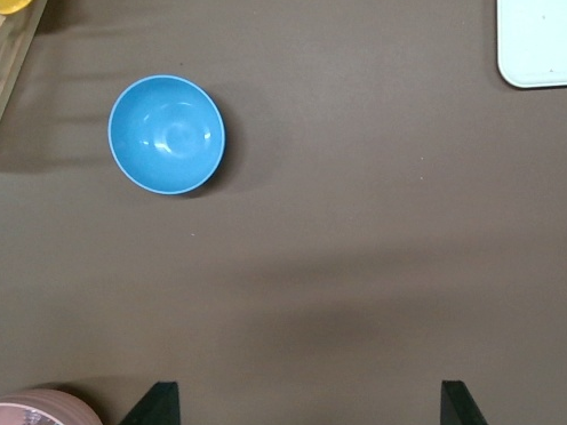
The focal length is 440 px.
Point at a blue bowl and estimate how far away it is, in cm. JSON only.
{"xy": [165, 127], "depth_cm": 54.4}
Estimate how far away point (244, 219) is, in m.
0.57
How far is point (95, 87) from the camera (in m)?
0.55
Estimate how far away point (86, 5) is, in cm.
53.7
